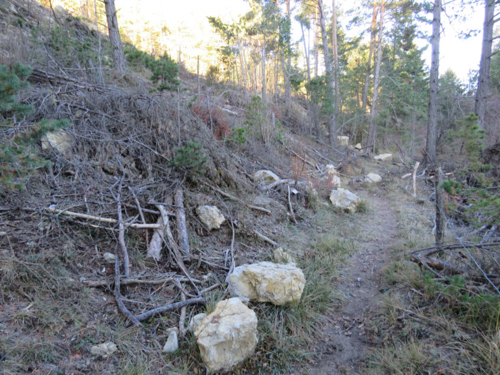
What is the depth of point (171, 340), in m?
2.500
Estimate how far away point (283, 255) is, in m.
4.148
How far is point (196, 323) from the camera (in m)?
2.670
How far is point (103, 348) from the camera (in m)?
2.279
